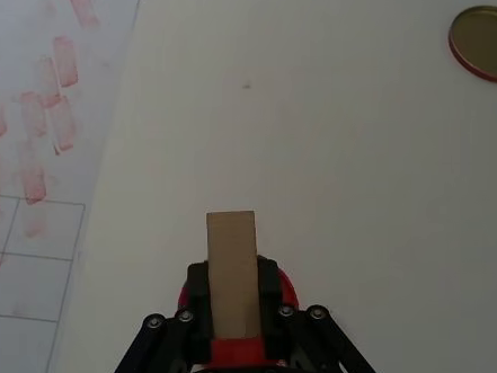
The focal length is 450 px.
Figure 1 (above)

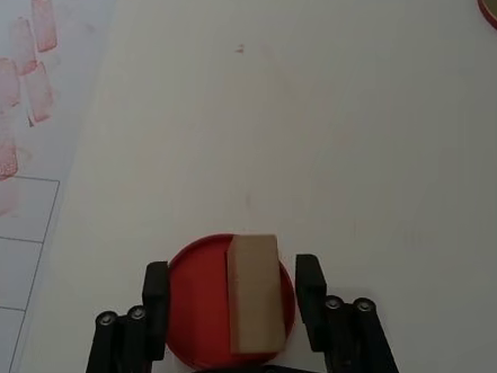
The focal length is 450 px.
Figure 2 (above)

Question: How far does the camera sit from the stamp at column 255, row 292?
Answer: 173 mm

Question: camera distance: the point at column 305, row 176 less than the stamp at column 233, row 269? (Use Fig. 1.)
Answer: No

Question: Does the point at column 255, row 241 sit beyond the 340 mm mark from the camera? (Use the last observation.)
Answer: No

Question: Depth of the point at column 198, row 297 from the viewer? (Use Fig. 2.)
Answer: 194 mm

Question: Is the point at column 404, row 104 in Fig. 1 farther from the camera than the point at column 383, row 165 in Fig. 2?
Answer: Yes

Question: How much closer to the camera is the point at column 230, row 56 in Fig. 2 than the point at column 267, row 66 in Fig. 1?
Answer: 41 mm

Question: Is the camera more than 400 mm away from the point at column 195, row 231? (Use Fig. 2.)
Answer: No

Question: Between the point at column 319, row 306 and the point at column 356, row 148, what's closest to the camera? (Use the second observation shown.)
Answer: The point at column 319, row 306

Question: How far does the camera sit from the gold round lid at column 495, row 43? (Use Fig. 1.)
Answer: 322 mm

